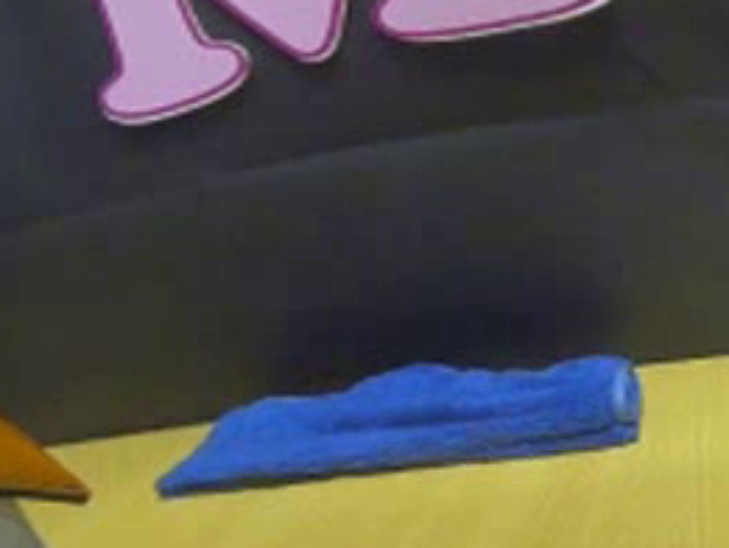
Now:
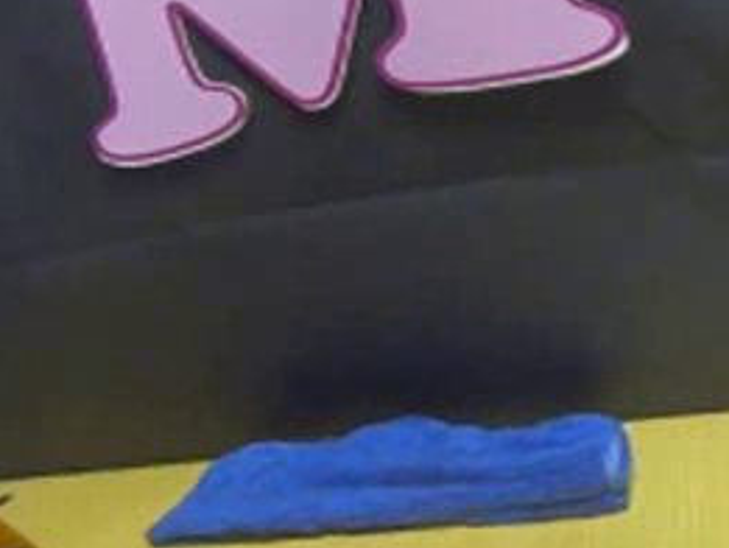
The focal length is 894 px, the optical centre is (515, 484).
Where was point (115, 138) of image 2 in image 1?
[121, 97]
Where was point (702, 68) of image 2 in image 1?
[691, 13]
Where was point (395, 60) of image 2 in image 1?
[391, 12]
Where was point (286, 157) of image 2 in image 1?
[287, 110]
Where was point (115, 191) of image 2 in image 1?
[123, 149]
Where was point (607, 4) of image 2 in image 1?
out of view
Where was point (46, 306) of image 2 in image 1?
[55, 269]
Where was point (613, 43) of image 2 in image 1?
out of view
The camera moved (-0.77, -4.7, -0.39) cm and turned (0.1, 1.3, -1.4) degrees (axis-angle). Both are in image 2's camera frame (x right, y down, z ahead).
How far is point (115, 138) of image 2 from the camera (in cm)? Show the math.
Match in image 1: (121, 97)
Lens distortion: too large to triangulate
Depth ≈ 58.8 cm
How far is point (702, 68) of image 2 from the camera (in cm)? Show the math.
Match in image 1: (691, 13)
Lens distortion: too large to triangulate
Depth ≈ 53.6 cm
